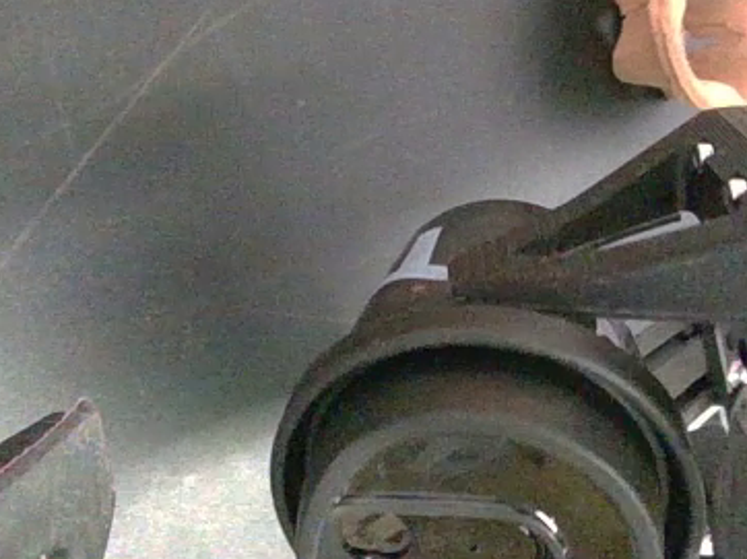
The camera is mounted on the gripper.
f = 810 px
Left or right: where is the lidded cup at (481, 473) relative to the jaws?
Right

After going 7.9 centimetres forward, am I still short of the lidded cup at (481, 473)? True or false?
False

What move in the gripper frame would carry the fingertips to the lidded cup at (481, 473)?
1.2 centimetres right; 4.4 centimetres down; 4.1 centimetres forward

